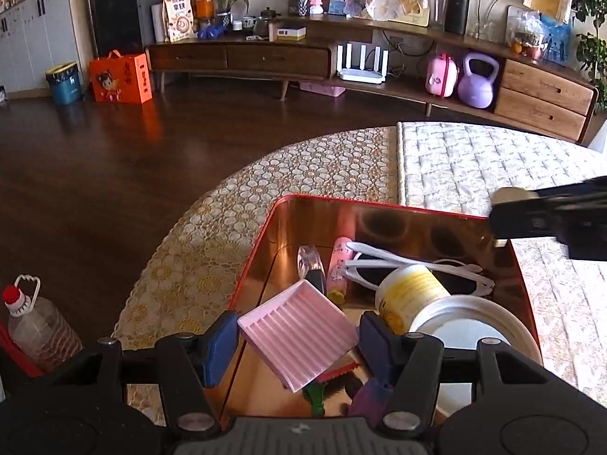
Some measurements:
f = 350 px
Question: Can I get the width of the pink ridged plastic tray?
Answer: 42 millimeters

Question: What distance is the red metal box from the camera at?
Answer: 229 millimeters

Question: In the actual world, the red metal box at (256, 246) is how far from the pink ridged plastic tray at (298, 335)?
Answer: 90 millimeters

